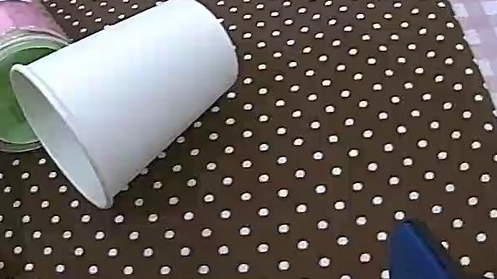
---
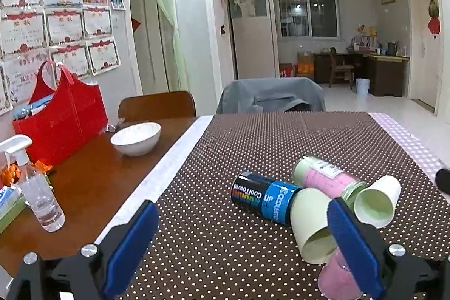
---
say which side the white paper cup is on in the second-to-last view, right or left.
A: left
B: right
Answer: A: left
